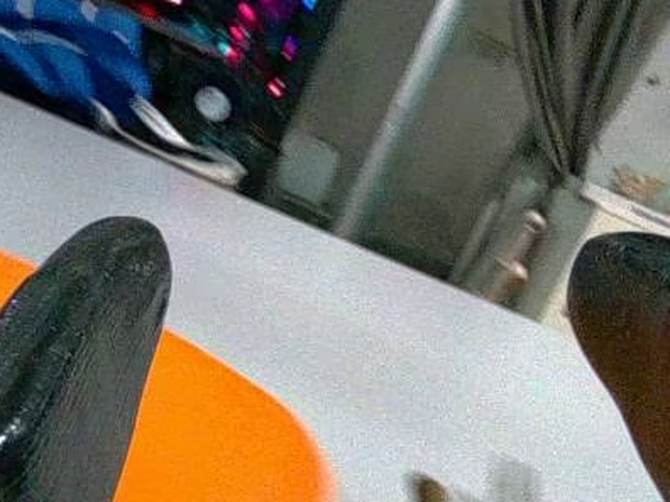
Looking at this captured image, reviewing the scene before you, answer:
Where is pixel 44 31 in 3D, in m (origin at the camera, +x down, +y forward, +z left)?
(-0.258, 0.774, 0.340)

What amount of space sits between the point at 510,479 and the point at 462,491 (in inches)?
1.79

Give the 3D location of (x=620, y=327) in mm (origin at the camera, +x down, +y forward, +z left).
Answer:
(10, 91, -37)

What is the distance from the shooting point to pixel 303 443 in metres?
0.271

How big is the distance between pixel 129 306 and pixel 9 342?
0.020m

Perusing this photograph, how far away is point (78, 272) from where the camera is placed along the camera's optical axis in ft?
0.251

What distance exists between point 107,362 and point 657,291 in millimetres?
64

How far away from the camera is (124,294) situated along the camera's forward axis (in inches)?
3.24

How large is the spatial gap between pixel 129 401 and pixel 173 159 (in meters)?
0.751

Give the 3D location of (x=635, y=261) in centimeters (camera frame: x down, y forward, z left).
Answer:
(0.1, 8.8, -3.8)

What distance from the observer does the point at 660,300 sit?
82 mm

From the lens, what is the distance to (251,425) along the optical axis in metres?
0.270

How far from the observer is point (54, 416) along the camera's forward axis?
0.062 meters

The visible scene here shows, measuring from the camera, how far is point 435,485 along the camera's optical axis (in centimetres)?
31.2

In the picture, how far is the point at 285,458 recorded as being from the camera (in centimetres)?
25.9

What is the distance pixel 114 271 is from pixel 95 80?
2.628ft

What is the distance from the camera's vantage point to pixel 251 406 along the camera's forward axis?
0.921ft
